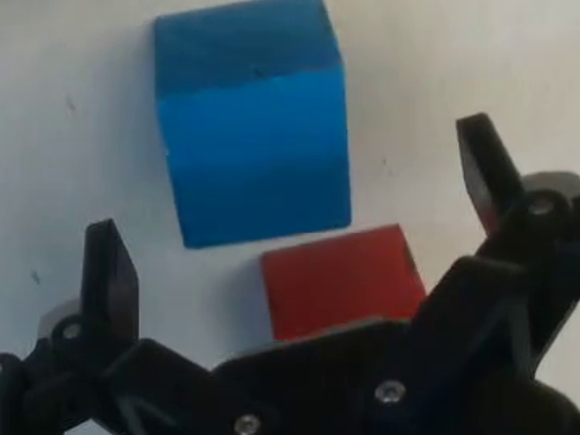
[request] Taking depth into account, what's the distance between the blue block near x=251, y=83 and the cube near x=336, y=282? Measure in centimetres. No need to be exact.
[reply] 10 centimetres.
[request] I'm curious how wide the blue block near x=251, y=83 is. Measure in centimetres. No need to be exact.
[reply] 5 centimetres.
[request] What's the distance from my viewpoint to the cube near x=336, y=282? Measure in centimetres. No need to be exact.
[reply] 32 centimetres.
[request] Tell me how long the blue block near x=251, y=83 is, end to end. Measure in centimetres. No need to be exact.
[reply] 7 centimetres.
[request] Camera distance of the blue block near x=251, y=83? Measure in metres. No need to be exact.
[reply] 0.25 metres.
